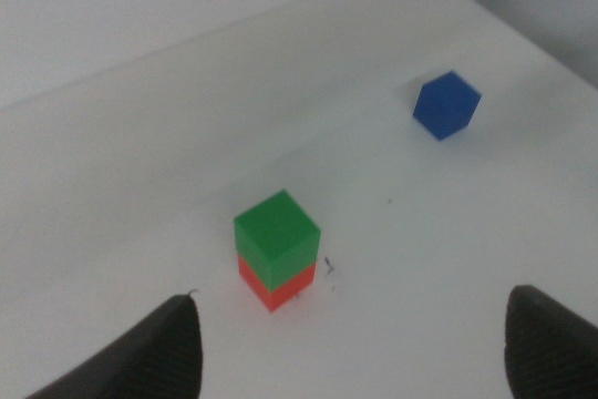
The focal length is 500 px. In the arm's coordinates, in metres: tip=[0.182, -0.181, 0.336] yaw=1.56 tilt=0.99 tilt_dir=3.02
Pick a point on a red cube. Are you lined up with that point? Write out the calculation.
Red cube: pixel (276, 285)
Spot straight below the gripper: below the image
Offset right in the image ≈ -0.011 m
Offset up in the image ≈ 0.146 m
Image right, in the arm's axes = (cos(yaw), sin(yaw)) = (cos(1.56), sin(1.56)) = (0.011, 1.000)
Image up, in the arm's axes = (-sin(yaw), cos(yaw)) = (-1.000, 0.011)
Move = offset right × image right + offset up × image up = -0.011 × (0.011, 1.000) + 0.146 × (-1.000, 0.011) = (-0.146, -0.009) m
New position = tip + move = (0.182, -0.181) + (-0.146, -0.009) = (0.036, -0.190) m
Length of the move = √((-0.146)² + (-0.009)²) = 0.146 m
Lined up (within 0.02 m)? 0.146 ≥ 0.02, so no
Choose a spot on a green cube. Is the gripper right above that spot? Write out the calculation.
Green cube: pixel (276, 231)
Spot straight below the gripper: below the image
Offset right in the image ≈ -0.014 m
Offset up in the image ≈ 0.171 m
Image right, in the arm's axes = (cos(yaw), sin(yaw)) = (cos(1.56), sin(1.56)) = (0.011, 1.000)
Image up, in the arm's axes = (-sin(yaw), cos(yaw)) = (-1.000, 0.011)
Move = offset right × image right + offset up × image up = -0.014 × (0.011, 1.000) + 0.171 × (-1.000, 0.011) = (-0.171, -0.012) m
New position = tip + move = (0.182, -0.181) + (-0.171, -0.012) = (0.011, -0.193) m
Length of the move = √((-0.171)² + (-0.012)²) = 0.171 m
Lined up (within 0.02 m)? 0.171 ≥ 0.02, so no
